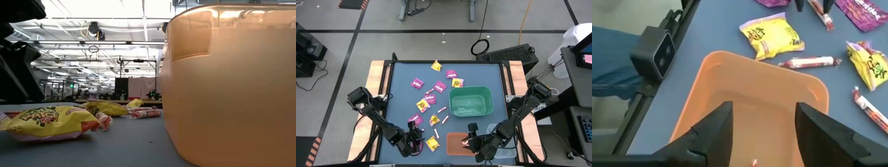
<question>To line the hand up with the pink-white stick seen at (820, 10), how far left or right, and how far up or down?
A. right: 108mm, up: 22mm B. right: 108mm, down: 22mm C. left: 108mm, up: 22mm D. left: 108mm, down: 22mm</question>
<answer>A</answer>
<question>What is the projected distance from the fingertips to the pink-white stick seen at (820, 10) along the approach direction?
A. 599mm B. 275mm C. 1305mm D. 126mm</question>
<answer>B</answer>
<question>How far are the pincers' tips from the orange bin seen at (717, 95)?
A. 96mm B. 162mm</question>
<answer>B</answer>
